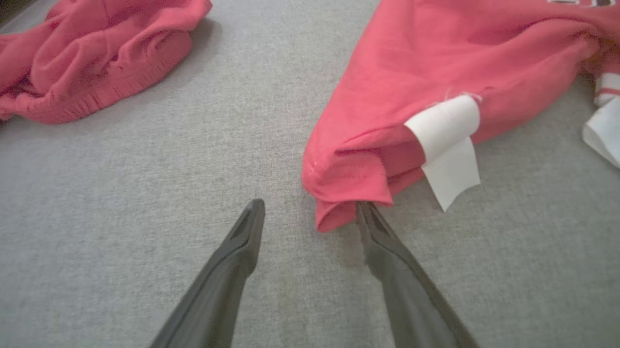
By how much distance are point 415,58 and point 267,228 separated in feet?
0.409

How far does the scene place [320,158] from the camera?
0.097m

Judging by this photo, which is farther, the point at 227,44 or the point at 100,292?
the point at 227,44

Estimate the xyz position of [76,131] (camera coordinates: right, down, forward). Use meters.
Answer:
(-0.172, -0.039, 0.167)

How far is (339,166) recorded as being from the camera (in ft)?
0.323

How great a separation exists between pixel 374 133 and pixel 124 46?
18.3cm

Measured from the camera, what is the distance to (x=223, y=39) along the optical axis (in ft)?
0.690

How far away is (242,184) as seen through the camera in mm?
136

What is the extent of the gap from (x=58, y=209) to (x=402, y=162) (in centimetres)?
19.9

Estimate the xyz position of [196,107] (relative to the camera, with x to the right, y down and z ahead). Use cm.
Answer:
(-8.1, -5.5, 16.7)

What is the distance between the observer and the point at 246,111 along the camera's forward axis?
161 millimetres

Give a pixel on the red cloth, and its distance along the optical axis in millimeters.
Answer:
(91, 58), 152 millimeters

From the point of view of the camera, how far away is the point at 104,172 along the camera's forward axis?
0.146 meters

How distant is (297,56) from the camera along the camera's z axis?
0.188m

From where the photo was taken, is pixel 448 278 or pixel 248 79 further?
pixel 248 79

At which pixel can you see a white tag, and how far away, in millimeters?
[448,140], 96 millimeters

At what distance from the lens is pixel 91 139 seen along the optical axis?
0.527 ft

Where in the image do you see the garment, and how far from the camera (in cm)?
[436, 62], 14.7 cm

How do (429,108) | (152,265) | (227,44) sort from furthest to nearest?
(227,44)
(152,265)
(429,108)

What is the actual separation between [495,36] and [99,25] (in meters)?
0.272
